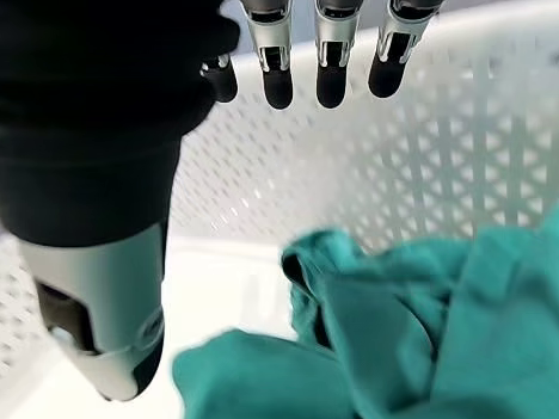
The camera is separated from the spot at (485, 347) by 12 centimeters.
The camera is separated from the spot at (0, 350) by 30 centimeters.
The camera is separated from the spot at (556, 346) by 11 centimeters.
The camera is separated from the spot at (269, 232) by 32 centimeters.
The camera is separated from the spot at (538, 352) by 11 centimeters.
The camera is separated from the spot at (435, 173) by 22 centimeters.
Judging by eye, the spot at (252, 208) is 31 centimeters from the camera.
The spot at (0, 350) and the spot at (435, 173) are 34 centimeters apart.
